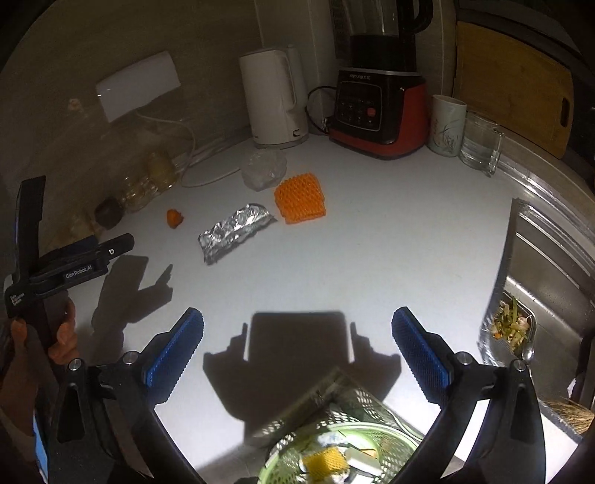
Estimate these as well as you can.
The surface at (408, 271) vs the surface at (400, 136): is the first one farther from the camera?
No
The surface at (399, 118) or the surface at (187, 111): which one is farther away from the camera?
surface at (187, 111)
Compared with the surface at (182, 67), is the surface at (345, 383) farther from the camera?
No
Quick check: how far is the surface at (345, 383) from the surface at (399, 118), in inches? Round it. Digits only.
17
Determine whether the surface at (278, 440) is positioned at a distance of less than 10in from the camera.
Yes
